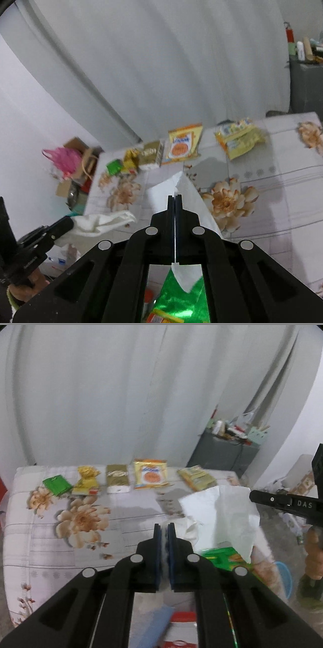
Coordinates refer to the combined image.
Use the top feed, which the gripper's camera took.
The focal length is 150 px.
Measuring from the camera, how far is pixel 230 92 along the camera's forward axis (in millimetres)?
746

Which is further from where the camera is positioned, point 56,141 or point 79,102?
point 56,141

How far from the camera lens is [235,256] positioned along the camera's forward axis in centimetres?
5.8

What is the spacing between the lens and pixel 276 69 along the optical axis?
52.0cm

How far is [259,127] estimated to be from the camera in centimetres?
27.2

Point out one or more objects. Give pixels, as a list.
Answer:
- shiny green packet (179, 298)
- tissue (102, 222)
- paper sheet (189, 191)

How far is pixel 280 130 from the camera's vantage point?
0.790ft

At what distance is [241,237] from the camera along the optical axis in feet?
0.628

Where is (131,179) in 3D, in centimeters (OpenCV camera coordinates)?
(-8.2, 4.8, 41.5)

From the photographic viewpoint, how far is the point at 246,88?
0.673 metres

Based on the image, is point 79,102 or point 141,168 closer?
point 141,168

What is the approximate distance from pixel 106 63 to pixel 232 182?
37.11 inches

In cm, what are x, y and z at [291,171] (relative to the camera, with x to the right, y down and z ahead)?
(22.0, 1.5, 19.1)

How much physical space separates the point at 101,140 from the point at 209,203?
1.081 m

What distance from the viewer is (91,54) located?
704 mm

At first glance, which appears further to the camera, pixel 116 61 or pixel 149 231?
pixel 116 61

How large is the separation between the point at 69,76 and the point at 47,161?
31.45 inches

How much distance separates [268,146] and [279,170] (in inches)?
2.27
